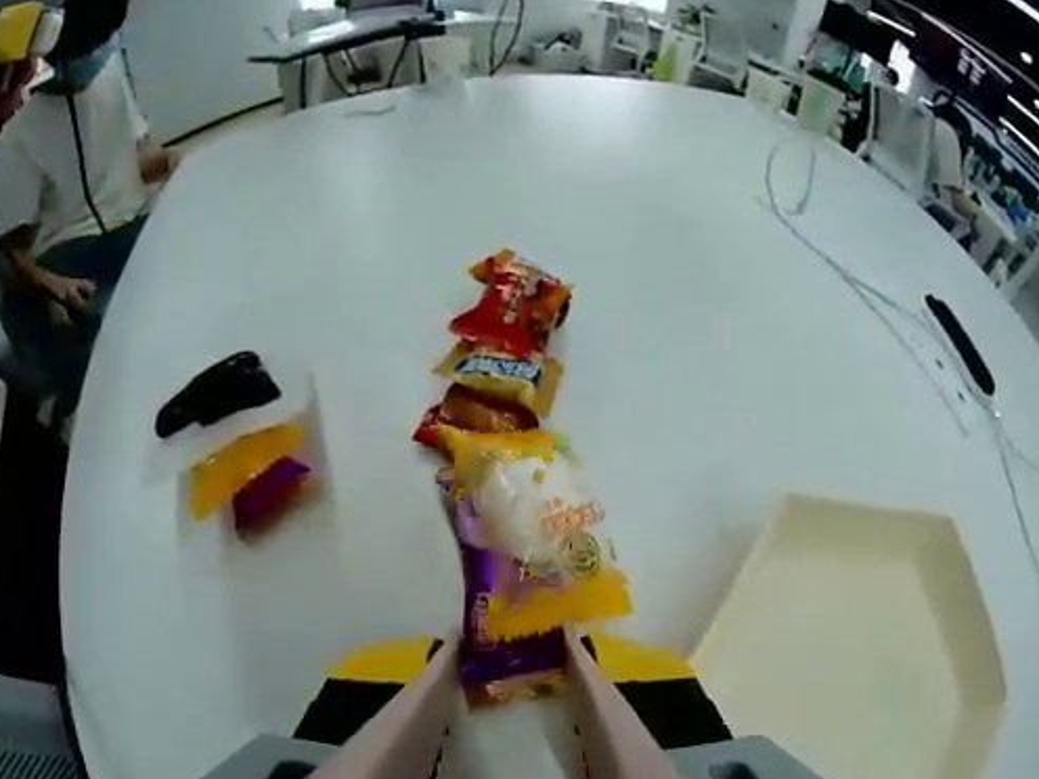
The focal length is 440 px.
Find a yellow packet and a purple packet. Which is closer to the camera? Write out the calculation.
Yellow packet: pixel (520, 478), depth ≈ 12.8 cm
Purple packet: pixel (275, 488), depth ≈ 15.0 cm
Comparison: 12.8 < 15.0
Closer to the camera: yellow packet
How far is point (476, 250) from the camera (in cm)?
24.9
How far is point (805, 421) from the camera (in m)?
0.192
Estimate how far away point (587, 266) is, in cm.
24.5
